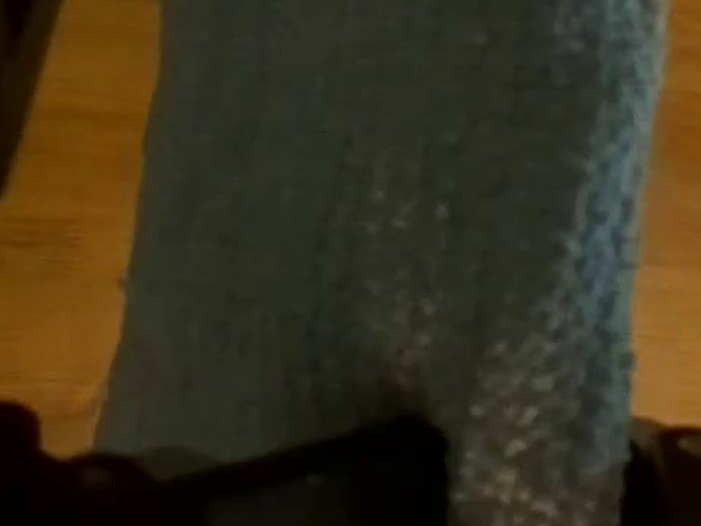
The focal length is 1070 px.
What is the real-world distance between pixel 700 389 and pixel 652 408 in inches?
0.75

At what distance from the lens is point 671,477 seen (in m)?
0.124

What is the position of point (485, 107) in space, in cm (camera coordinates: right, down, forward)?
(1.5, -1.8, 12.6)

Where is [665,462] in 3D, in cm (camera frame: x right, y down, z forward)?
(3.5, 2.2, 12.7)

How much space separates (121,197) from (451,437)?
24.8cm

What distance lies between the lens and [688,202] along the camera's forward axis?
38.2cm

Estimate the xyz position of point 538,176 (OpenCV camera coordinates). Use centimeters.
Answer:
(2.1, -1.0, 12.5)

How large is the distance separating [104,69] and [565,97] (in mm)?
235

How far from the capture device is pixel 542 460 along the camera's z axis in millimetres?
127

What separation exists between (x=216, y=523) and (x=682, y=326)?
13.06 inches

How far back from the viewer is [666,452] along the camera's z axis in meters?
0.129

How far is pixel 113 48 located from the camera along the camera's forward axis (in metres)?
0.328

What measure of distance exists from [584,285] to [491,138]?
0.78 inches

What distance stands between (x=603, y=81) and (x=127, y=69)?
23.4 cm

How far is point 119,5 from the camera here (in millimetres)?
320

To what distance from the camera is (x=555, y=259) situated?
0.412 feet

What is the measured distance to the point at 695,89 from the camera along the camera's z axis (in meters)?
0.358

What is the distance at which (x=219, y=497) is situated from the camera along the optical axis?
113mm
